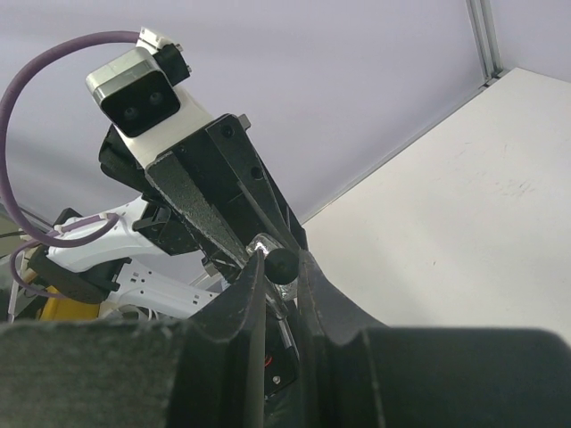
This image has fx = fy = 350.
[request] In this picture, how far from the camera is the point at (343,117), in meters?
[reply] 0.803 meters.
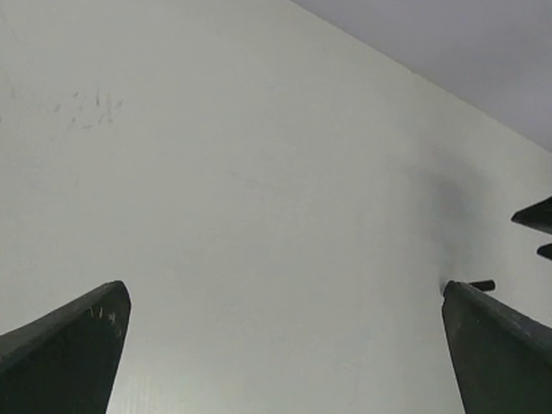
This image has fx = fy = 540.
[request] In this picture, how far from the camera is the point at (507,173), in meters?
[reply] 0.885 meters.
